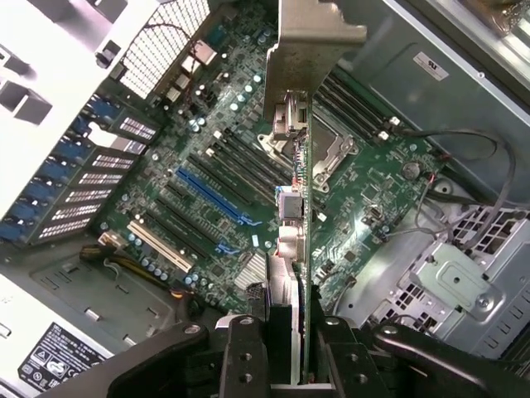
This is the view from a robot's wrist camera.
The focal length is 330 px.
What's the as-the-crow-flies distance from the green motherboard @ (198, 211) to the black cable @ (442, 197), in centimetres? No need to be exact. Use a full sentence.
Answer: The green motherboard @ (198, 211) and the black cable @ (442, 197) are 30 centimetres apart.
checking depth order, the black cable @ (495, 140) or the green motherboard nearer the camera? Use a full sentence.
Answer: Out of the black cable @ (495, 140) and the green motherboard, closest to the camera is the black cable.
